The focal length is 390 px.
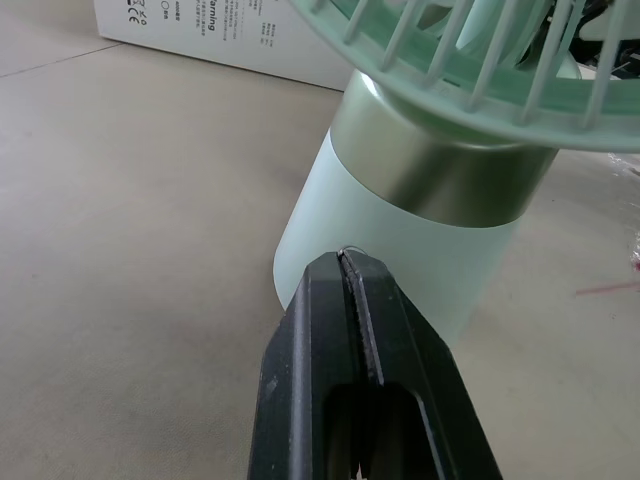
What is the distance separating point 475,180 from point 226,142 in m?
0.152

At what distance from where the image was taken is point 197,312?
13.5cm

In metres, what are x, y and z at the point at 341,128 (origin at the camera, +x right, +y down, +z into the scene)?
(0.005, -0.030, 0.109)

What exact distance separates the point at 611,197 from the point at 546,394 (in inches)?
7.67

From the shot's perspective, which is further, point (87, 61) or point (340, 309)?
point (87, 61)

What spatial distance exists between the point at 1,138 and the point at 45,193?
4.6cm

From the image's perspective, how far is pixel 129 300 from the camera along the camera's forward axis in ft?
0.433

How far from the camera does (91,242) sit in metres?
0.146

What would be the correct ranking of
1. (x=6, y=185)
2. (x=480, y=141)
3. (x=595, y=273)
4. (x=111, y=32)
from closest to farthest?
(x=480, y=141) → (x=6, y=185) → (x=595, y=273) → (x=111, y=32)

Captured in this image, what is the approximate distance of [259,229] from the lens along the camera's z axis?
0.558 feet

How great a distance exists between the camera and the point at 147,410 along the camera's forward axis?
10.9 cm

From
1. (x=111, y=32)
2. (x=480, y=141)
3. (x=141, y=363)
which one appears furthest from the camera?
(x=111, y=32)

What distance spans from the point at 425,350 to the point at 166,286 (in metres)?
0.104

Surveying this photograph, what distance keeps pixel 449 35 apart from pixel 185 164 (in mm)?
150

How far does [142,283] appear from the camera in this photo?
0.138 metres

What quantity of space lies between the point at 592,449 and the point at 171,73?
0.289 metres

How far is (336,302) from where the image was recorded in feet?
0.241

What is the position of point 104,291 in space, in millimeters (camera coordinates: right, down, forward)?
(-74, 19, 132)

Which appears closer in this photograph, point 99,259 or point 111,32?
point 99,259

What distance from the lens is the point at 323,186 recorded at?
11.4cm

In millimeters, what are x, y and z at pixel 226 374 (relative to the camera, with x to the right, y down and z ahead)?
(-30, 43, 121)

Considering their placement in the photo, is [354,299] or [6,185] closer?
[354,299]

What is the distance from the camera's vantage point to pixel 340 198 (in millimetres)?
109
